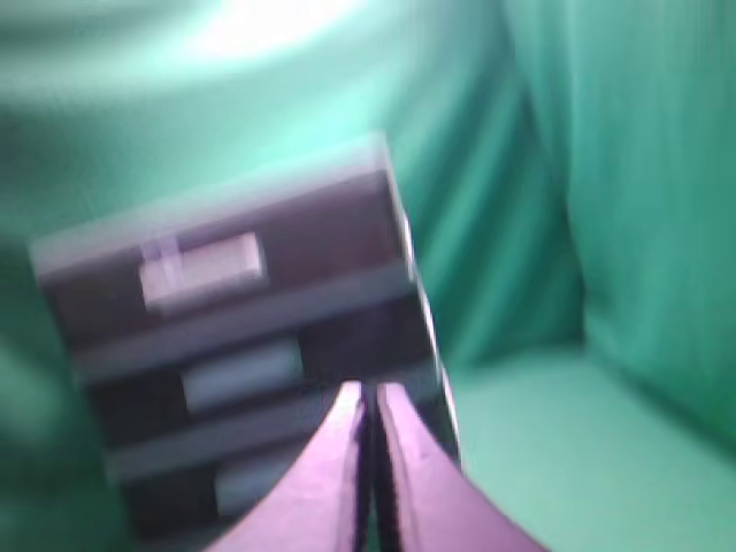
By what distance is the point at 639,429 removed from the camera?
0.58m

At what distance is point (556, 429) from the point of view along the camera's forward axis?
625 millimetres

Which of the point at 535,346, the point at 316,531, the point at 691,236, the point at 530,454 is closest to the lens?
the point at 316,531

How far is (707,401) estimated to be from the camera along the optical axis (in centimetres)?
49.6

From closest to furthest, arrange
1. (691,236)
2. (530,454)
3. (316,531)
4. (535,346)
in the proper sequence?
(316,531), (691,236), (530,454), (535,346)

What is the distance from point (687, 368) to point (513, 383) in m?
0.27

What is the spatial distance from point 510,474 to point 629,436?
12.7cm

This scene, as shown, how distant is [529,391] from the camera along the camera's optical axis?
0.72m

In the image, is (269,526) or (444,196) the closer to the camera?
(269,526)

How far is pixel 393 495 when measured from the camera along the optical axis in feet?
0.27

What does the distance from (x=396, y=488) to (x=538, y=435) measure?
1.958 feet

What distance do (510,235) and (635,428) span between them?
24.5 cm

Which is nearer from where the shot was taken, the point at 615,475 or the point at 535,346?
the point at 615,475

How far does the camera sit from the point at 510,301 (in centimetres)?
69.4

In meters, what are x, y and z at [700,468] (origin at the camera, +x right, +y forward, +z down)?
(0.289, 0.497, 0.187)

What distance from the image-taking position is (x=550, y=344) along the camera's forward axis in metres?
0.72

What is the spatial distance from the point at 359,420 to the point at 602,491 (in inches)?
19.59

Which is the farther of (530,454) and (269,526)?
(530,454)

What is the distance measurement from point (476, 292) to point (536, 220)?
0.11 meters

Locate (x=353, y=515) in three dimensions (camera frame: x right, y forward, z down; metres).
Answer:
(-0.002, 0.072, 0.033)

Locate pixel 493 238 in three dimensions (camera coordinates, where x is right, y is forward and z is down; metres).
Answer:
(0.146, 0.669, -0.019)

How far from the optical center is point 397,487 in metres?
0.08

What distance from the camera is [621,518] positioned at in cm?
47.2
